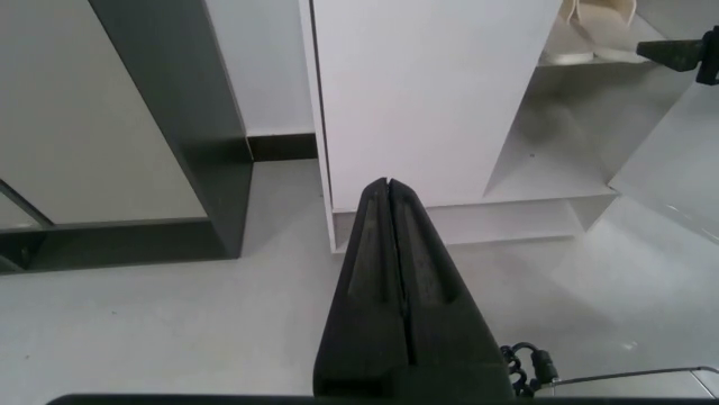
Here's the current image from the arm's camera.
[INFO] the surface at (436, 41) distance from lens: 35.6 centimeters
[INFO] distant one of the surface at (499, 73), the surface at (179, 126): the surface at (179, 126)
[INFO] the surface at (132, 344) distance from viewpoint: 58.5 centimeters
